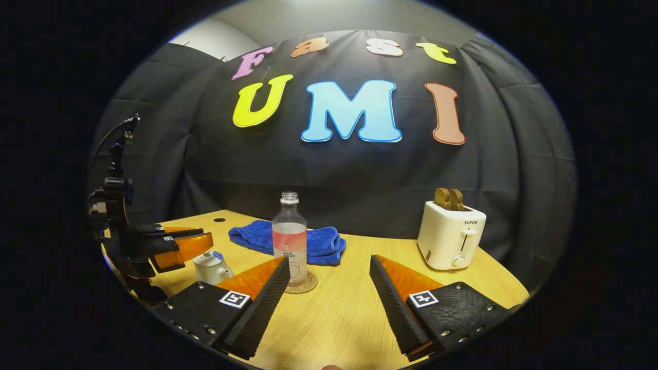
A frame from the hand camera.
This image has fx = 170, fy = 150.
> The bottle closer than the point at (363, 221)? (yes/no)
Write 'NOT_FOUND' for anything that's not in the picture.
yes
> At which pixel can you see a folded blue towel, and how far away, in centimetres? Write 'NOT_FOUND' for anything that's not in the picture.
(253, 237), 42.8 cm
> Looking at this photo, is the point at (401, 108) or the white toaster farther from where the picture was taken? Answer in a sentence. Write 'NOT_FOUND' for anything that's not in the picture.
The point at (401, 108) sits farther back.
